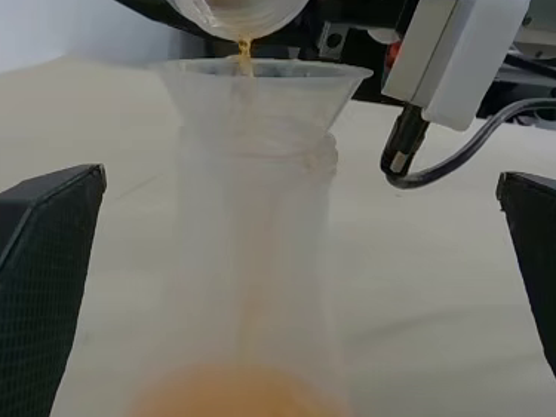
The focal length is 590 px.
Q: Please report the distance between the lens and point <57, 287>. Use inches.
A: Its depth is about 3.1 in.
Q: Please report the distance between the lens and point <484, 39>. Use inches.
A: Its depth is about 6.3 in.
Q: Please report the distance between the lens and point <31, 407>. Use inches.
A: Its depth is about 2.8 in.
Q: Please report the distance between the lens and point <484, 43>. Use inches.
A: Its depth is about 6.3 in.
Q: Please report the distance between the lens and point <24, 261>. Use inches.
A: Its depth is about 2.7 in.
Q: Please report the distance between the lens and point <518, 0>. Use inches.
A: Its depth is about 6.2 in.
